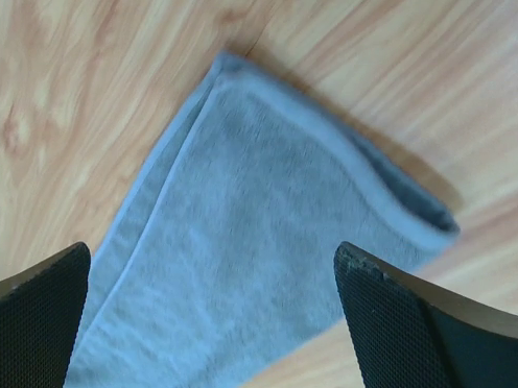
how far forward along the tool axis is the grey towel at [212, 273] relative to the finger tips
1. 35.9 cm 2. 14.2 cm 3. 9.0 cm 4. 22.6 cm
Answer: 3
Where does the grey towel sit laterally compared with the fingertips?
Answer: 0.2 cm left.
